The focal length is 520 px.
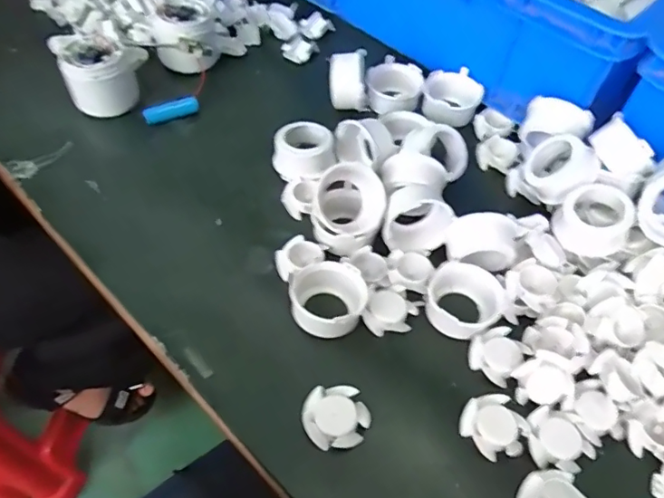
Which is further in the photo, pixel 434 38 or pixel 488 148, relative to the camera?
pixel 434 38

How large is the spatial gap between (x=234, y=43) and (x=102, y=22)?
0.135m

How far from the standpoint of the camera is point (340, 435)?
0.318m

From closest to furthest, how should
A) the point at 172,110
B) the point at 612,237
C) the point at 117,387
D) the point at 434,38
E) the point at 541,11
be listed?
the point at 612,237 < the point at 541,11 < the point at 172,110 < the point at 434,38 < the point at 117,387

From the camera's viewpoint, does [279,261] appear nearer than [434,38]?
Yes

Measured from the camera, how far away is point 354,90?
501 mm

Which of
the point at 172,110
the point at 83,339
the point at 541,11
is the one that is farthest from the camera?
the point at 83,339

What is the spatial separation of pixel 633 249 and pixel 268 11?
0.454m

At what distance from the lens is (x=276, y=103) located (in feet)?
1.953

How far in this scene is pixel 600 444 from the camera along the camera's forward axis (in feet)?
1.085

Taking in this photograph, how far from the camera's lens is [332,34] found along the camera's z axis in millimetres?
610

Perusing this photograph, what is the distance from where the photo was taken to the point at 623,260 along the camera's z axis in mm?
400

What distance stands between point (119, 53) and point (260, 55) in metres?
0.160

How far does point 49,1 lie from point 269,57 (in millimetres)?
257

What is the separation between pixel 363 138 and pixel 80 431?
0.813 meters

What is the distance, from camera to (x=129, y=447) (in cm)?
96.8

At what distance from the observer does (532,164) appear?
0.445 meters

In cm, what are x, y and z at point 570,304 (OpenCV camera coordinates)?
(17.1, 4.2, 37.2)

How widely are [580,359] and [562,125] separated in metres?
0.205

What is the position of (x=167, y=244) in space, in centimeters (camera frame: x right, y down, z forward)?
(-13.8, -0.2, 43.5)

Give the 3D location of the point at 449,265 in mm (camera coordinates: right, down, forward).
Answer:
(88, 14, 388)

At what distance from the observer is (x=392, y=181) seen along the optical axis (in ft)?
1.384
